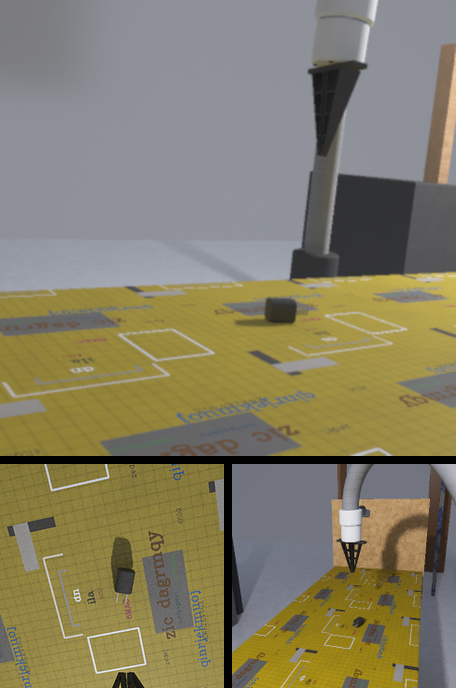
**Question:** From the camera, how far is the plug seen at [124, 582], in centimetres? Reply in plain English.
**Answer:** 33.4 centimetres from the camera.

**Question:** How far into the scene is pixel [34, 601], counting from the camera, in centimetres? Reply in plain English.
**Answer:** About 36.7 centimetres.

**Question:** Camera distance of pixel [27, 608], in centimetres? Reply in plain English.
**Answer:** Pixel [27, 608] sits about 36.9 centimetres away.

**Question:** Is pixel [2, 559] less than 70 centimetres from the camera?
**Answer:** Yep

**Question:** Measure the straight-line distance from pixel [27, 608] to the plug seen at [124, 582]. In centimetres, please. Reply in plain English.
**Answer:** Just about 15.1 centimetres.

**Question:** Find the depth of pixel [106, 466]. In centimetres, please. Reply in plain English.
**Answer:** It's about 32.9 centimetres away.

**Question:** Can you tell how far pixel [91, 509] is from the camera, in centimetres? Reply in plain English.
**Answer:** 34.0 centimetres, roughly.

